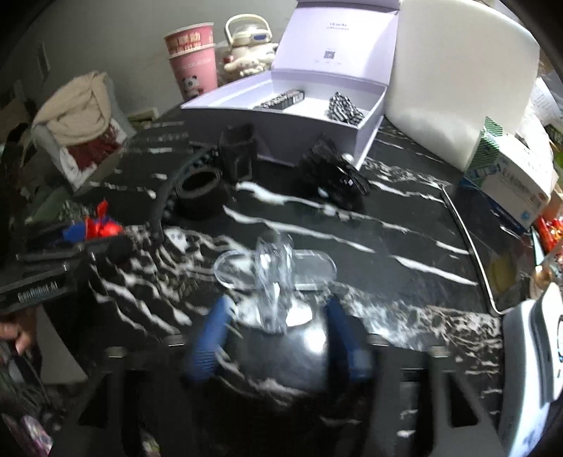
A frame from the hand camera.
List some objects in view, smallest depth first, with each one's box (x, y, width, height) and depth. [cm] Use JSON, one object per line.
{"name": "black tape roll", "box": [176, 167, 52, 53], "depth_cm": 16.0}
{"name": "pink paper cup", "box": [169, 44, 48, 57], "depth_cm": 25.5}

